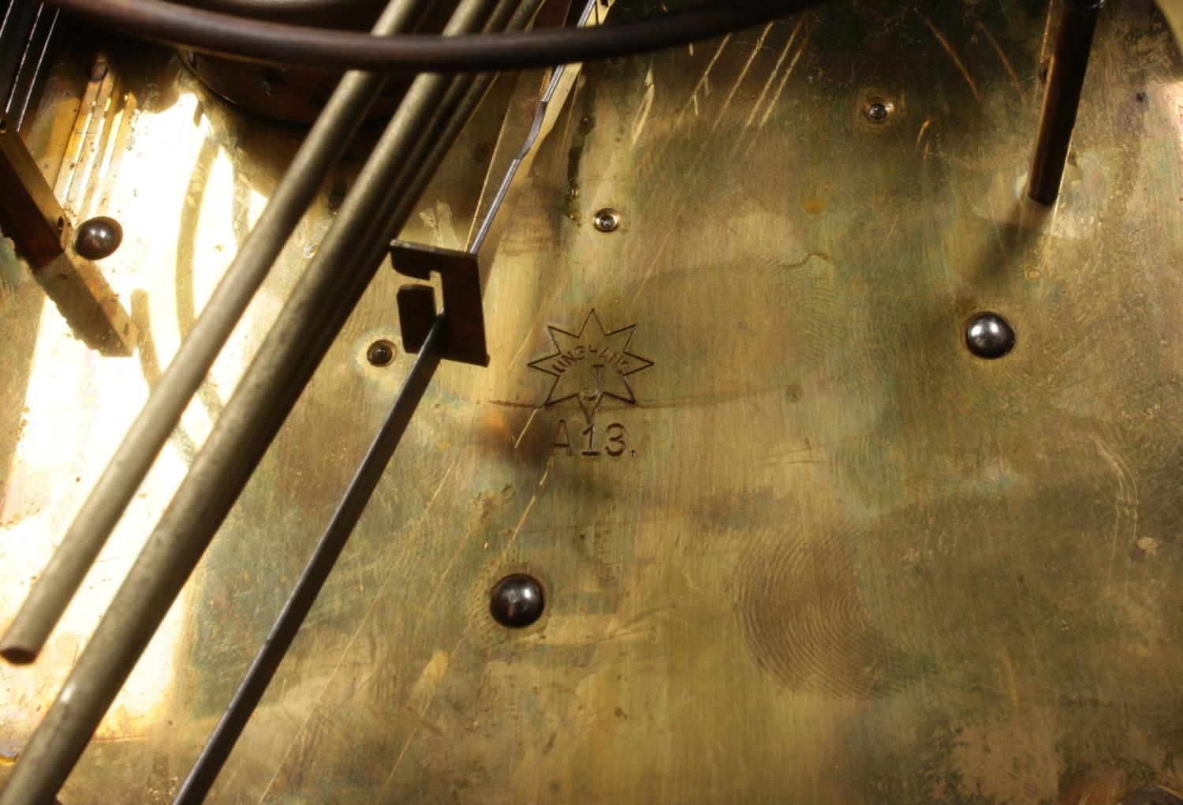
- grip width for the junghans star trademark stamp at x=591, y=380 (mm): 12
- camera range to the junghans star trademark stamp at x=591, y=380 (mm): 176
